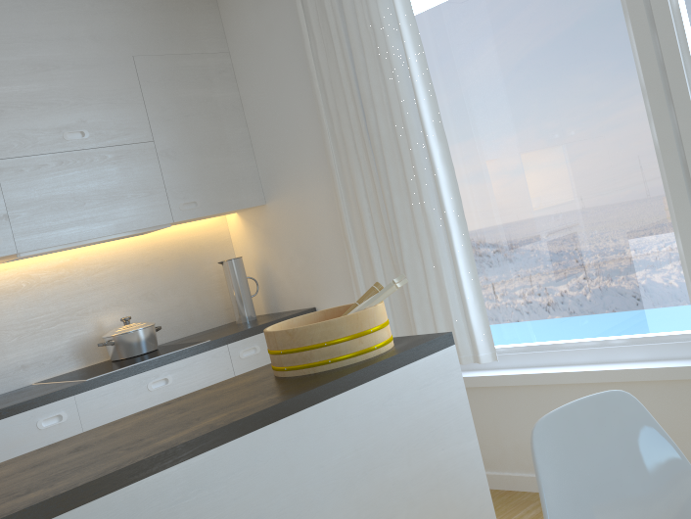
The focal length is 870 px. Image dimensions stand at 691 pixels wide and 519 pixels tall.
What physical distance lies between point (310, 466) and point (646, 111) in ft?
6.23

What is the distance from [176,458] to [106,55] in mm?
2800

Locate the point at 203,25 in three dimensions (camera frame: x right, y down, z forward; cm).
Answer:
(-76, -125, 463)

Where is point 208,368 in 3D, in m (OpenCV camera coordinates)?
(-0.65, 0.52, 4.14)

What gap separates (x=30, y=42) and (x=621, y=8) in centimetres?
258

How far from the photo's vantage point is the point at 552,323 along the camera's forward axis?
3.69 meters

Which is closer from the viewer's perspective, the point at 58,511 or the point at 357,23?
the point at 58,511

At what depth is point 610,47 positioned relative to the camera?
3.25m

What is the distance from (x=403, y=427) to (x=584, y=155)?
1.55 metres

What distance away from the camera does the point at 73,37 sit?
4.11m

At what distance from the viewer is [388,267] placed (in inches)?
161

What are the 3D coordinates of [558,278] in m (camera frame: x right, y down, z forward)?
(0.90, 0.08, 3.63)

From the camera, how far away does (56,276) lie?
4.31 meters

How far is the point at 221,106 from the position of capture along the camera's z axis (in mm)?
4640

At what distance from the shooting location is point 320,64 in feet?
13.6

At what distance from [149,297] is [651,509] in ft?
11.2

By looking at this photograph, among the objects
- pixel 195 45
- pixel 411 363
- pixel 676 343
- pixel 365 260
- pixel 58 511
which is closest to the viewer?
pixel 58 511

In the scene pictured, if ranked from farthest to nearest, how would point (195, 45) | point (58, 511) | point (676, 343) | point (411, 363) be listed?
1. point (195, 45)
2. point (676, 343)
3. point (411, 363)
4. point (58, 511)

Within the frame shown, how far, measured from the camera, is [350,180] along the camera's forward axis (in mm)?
4171

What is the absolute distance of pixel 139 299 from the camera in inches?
181

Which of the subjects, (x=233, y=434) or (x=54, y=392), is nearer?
(x=233, y=434)

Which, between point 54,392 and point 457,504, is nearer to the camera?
point 457,504

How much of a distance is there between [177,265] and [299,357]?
2.44 metres
